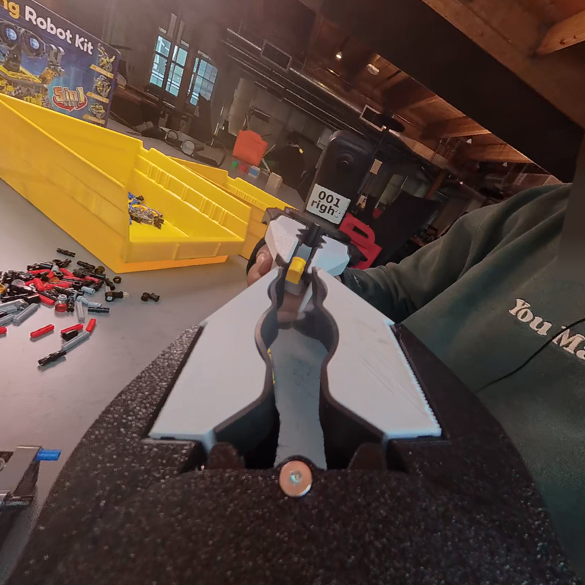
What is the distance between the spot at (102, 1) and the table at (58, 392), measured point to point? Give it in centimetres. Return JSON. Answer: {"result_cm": 73.8}
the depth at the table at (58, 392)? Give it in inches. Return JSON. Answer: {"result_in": 7.5}
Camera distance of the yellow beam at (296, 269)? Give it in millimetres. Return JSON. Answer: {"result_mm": 154}
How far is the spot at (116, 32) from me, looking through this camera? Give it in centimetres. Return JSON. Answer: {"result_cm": 58.3}
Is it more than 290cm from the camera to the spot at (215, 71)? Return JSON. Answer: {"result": true}
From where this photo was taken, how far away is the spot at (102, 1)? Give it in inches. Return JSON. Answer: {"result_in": 21.9}
